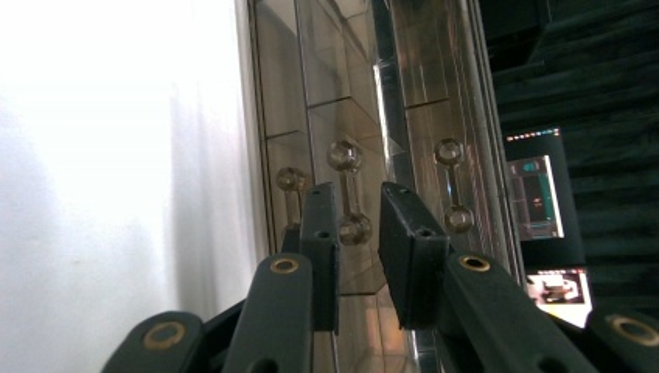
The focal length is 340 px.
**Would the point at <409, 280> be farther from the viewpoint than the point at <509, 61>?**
No

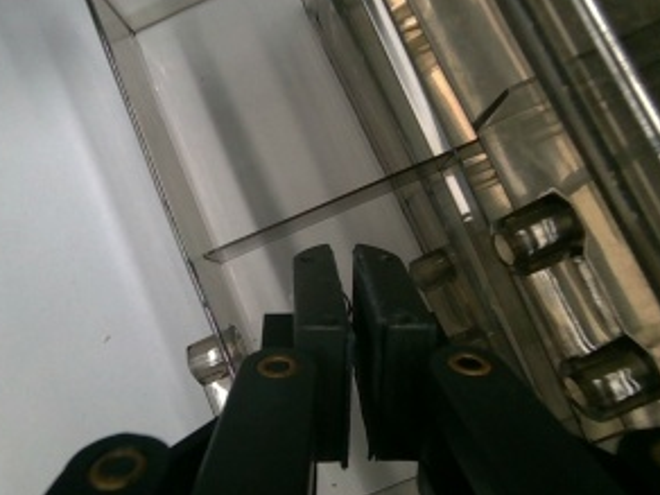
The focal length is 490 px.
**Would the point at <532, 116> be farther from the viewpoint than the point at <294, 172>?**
No

